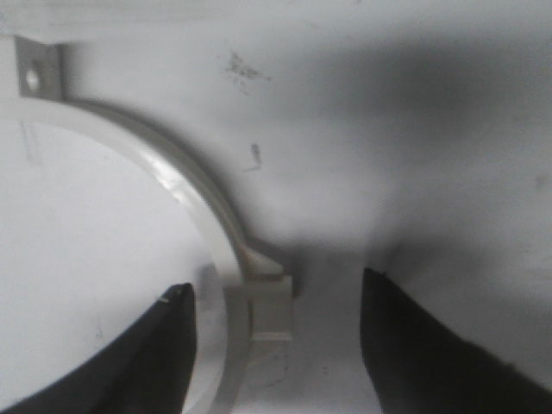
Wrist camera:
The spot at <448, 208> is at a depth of thirteen centimetres.
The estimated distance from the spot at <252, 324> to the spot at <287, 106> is six centimetres.
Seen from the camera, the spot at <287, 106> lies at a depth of thirteen centimetres.
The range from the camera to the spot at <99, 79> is thirteen centimetres.
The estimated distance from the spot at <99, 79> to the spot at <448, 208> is eleven centimetres.
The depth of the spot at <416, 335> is eight centimetres.
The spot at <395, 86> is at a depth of twelve centimetres.
